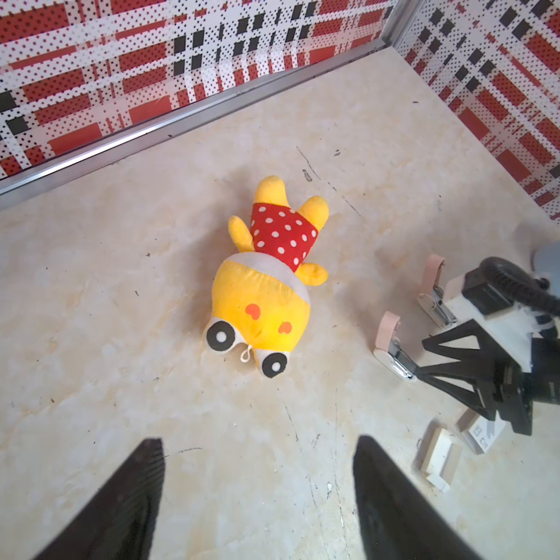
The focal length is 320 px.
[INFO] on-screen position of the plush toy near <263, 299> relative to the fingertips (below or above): above
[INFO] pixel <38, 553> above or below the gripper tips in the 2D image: below
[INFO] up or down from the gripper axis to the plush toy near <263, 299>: down
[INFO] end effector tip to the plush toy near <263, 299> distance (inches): 9
